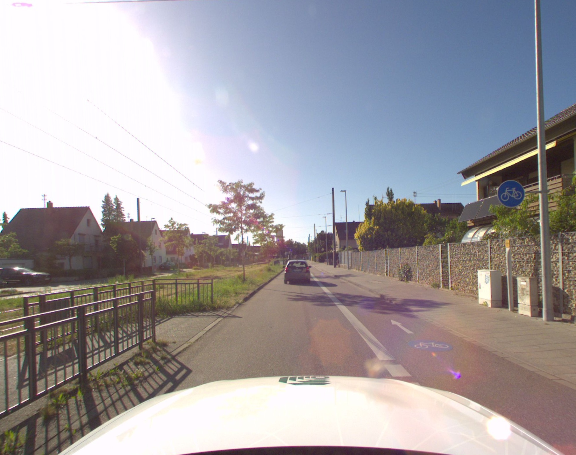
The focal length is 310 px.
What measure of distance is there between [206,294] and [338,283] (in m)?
9.72

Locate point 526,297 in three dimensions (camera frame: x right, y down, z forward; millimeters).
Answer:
(5775, 1668, 7098)

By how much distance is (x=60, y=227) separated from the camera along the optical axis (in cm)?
4051

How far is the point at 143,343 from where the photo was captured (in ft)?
17.1

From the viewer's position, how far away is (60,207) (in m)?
43.0

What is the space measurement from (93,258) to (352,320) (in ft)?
150

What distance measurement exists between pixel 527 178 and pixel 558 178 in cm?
491

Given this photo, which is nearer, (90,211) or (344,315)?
(344,315)

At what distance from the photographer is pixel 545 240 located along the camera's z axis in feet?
21.5

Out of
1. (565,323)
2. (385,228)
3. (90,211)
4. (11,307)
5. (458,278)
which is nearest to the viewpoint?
(565,323)

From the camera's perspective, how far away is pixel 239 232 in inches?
724

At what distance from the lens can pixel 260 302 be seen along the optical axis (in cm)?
1133

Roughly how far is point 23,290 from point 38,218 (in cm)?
2168

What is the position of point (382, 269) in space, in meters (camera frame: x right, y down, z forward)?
(6.71, 2.92, 21.28)

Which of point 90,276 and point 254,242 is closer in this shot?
point 254,242

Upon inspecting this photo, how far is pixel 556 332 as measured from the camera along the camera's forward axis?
555cm

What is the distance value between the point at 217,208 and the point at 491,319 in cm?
1399

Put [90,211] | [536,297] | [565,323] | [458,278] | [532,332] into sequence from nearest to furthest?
1. [532,332]
2. [565,323]
3. [536,297]
4. [458,278]
5. [90,211]

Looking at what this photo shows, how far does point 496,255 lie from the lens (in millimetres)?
8883

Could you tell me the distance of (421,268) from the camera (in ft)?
47.7

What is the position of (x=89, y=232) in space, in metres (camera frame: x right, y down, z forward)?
(-26.81, 0.86, 43.27)

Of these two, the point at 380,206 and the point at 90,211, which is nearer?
the point at 380,206

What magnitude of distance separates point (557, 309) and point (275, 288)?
12.1 meters
